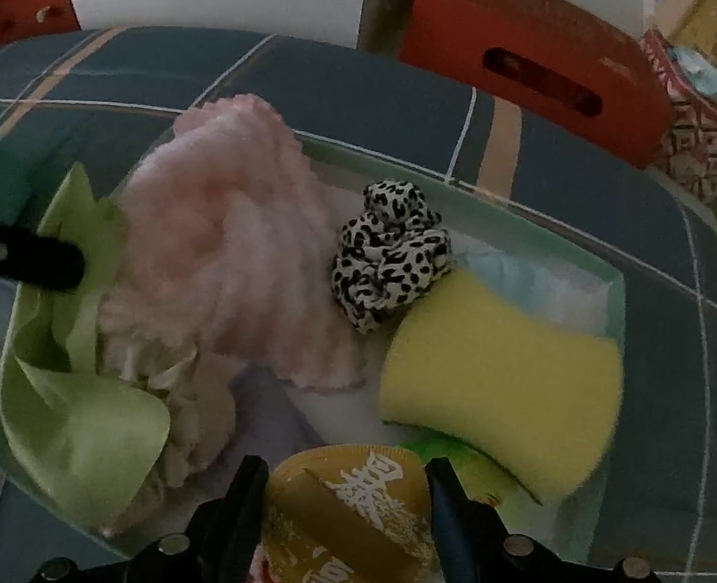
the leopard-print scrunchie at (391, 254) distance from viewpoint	17.4 cm
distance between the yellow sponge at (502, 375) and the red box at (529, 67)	40.4 cm
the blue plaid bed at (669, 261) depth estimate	27.7 cm
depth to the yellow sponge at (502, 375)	15.2 cm
